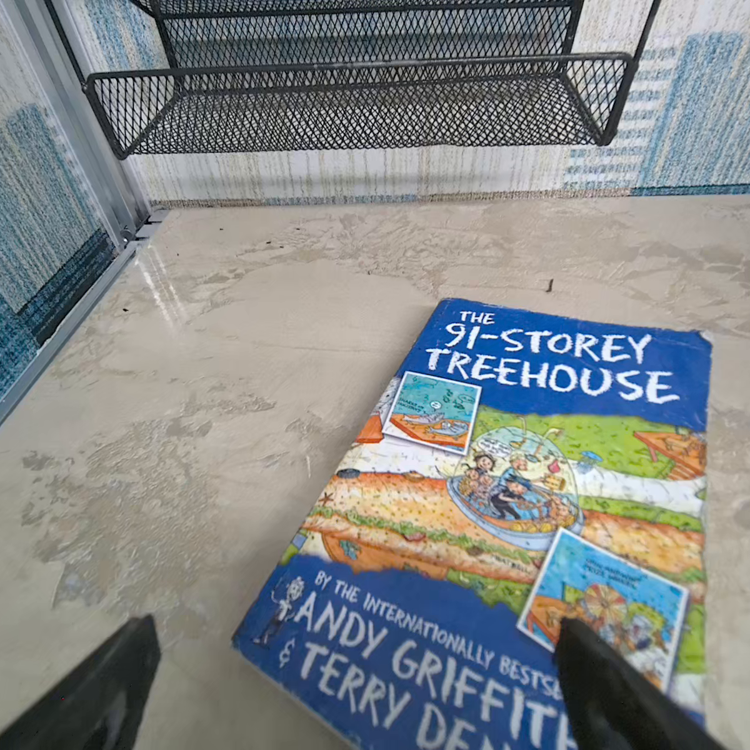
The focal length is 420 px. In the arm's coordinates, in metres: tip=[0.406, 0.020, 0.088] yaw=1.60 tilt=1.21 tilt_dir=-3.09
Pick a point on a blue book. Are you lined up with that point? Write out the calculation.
Blue book: at (531, 435)
Where the gripper would land if it went straight down: (364, 654)
Offset right in the picture ≈ 0.074 m
Offset up in the picture ≈ 0.073 m
Picture right, in the arm's axes = (cos(yaw), sin(yaw)) = (cos(1.60), sin(1.60)) = (-0.029, 1.000)
Picture up, in the arm's axes = (-sin(yaw), cos(yaw)) = (-1.000, -0.029)
Move = offset right × picture right + offset up × picture up = 0.074 × (-0.029, 1.000) + 0.073 × (-1.000, -0.029) = (-0.075, 0.072) m
Goal = tip + move = (0.406, 0.020) + (-0.075, 0.072) = (0.331, 0.092) m
Distance to move = √((-0.075)² + 0.072²) = 0.104 m
Lined up (within 0.02 m)? 0.104 ≥ 0.02, so no
